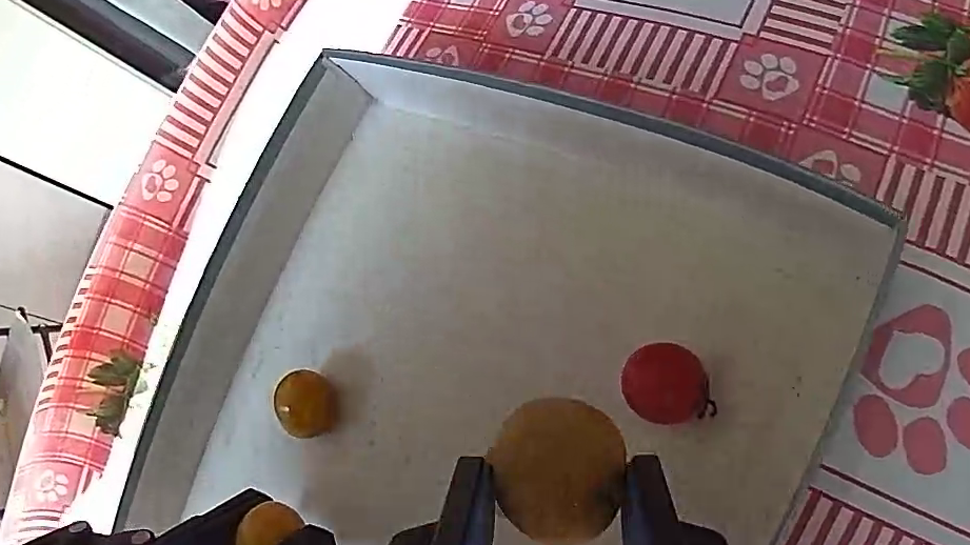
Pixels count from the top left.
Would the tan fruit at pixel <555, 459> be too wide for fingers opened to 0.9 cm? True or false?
True

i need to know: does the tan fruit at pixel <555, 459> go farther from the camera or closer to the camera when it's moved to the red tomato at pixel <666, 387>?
Farther

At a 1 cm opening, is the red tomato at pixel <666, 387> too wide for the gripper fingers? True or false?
True

